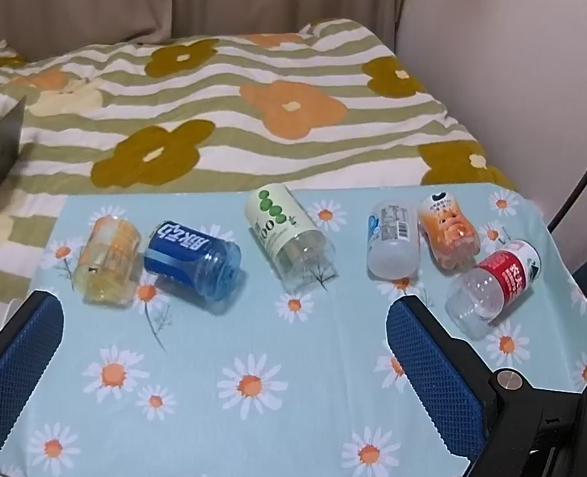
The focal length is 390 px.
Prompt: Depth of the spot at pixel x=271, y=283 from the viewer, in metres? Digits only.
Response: 0.432

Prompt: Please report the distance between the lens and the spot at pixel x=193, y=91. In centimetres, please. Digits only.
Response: 100.4

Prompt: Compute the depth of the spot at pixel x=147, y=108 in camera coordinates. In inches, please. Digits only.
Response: 39.2

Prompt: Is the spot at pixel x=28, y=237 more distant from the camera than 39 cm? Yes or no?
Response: Yes

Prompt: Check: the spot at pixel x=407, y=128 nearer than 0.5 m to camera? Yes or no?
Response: No

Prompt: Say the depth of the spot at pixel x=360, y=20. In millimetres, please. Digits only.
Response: 1503

